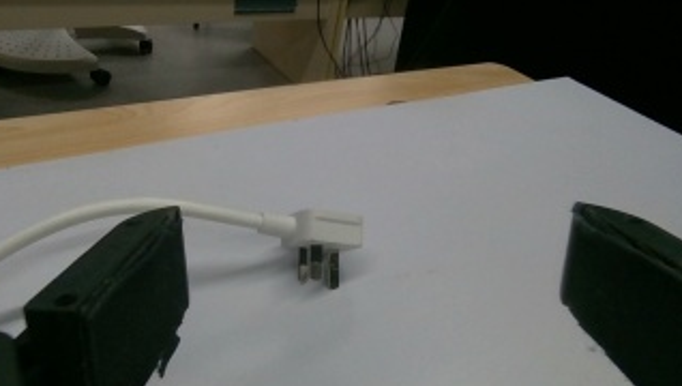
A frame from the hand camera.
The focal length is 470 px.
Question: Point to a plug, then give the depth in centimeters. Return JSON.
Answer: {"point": [327, 236], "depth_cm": 22.8}

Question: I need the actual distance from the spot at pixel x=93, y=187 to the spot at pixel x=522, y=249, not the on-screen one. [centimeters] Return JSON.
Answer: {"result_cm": 26.6}

